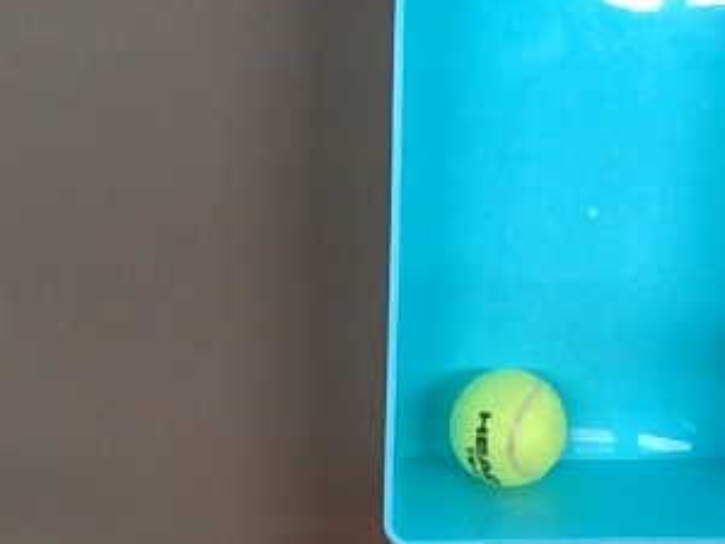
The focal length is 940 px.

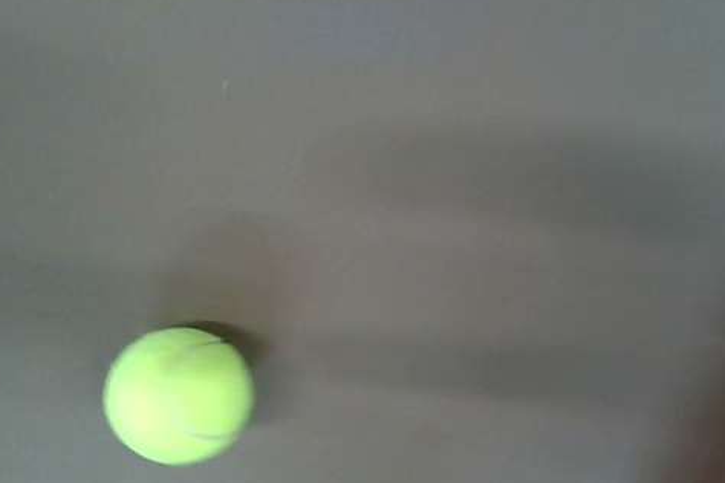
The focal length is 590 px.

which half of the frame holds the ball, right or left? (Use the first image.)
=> right
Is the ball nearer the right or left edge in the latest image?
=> left
